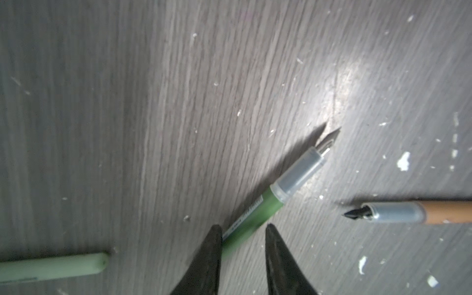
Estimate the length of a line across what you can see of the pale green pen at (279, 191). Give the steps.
Physical span ≈ 1.1 cm
Edges: (272, 184), (288, 199)
Apparent span = √((288 − 272)² + (199 − 184)²) = 22 px
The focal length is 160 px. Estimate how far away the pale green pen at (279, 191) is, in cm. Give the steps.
Distance = focal length × physical span ÷ apparent span = 160 × 1.1 ÷ 22 = 8.0 cm
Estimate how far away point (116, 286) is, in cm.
11.7
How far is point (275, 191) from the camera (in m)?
0.088
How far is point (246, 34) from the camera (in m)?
0.074
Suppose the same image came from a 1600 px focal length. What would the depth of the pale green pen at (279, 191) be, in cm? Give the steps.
Distance = focal length × physical span ÷ apparent span = 1600 × 1.1 ÷ 22 = 80.0 cm
